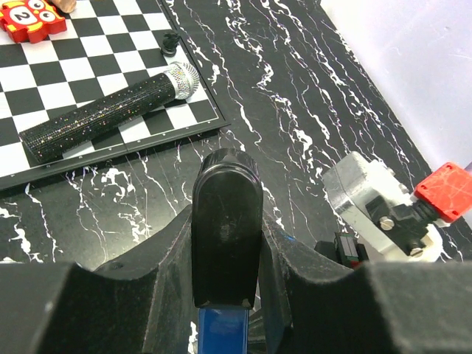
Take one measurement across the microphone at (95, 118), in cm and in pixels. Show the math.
Actual span ≈ 22.3 cm
Endpoints: (28, 149), (197, 73)
Apparent span = √((197 - 28)² + (149 - 73)²) = 185 px
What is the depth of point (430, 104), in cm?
58.1
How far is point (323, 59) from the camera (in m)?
0.607
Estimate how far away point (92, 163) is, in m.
0.348
